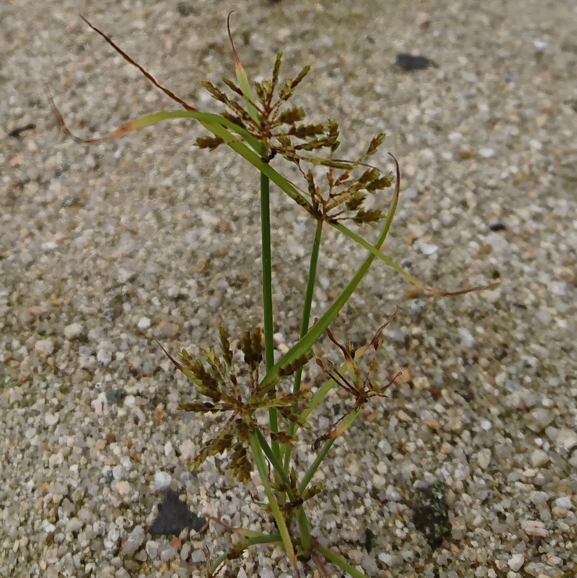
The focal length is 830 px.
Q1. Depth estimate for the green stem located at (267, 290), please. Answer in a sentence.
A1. Along the camera's viewing axis, the green stem located at (267, 290) is 168 millimeters out.

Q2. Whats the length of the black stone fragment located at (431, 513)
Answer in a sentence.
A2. Based on the photo, the length of the black stone fragment located at (431, 513) is estimated at 17 millimeters.

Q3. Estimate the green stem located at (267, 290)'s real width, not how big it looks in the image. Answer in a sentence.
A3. A grasp on the green stem located at (267, 290) requires a jaw opening of about 2 millimeters.

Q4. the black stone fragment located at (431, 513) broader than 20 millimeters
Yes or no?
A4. No

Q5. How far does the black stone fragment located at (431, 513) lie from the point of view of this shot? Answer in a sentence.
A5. Measured from the camera, the black stone fragment located at (431, 513) is 219 millimeters away.

